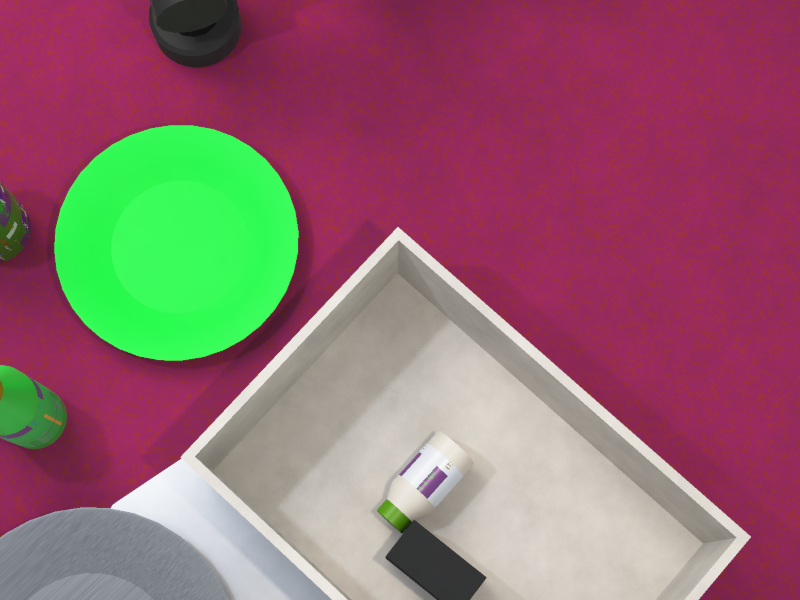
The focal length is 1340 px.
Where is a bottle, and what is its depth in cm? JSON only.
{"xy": [425, 482], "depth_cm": 114.8}
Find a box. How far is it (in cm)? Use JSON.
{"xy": [434, 565], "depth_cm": 112.1}
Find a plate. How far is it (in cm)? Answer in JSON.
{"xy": [176, 242], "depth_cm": 123.7}
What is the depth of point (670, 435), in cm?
120.6
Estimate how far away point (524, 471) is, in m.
1.19
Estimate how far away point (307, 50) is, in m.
1.28
